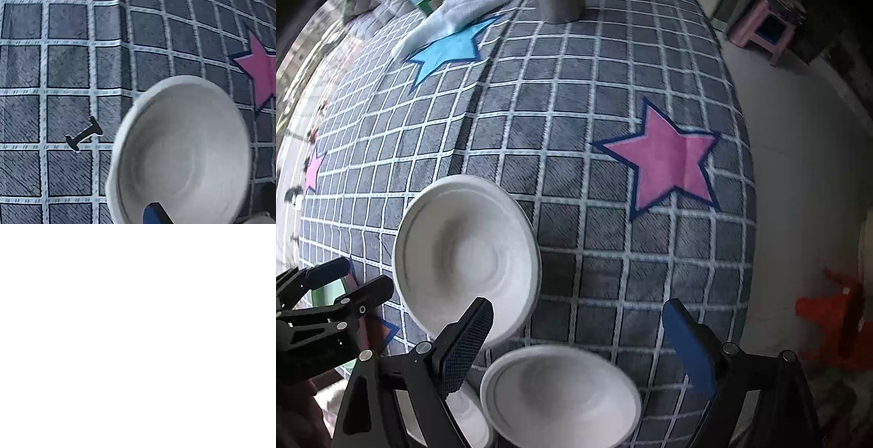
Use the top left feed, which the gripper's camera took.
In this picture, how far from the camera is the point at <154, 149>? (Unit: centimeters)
19.6 centimeters

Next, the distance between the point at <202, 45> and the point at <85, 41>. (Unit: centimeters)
12.5 centimeters

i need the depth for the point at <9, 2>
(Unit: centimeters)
16.0 centimeters

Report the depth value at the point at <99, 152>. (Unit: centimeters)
17.6 centimeters

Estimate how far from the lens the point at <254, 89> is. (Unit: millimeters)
266 millimeters

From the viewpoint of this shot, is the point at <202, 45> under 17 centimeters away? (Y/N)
N

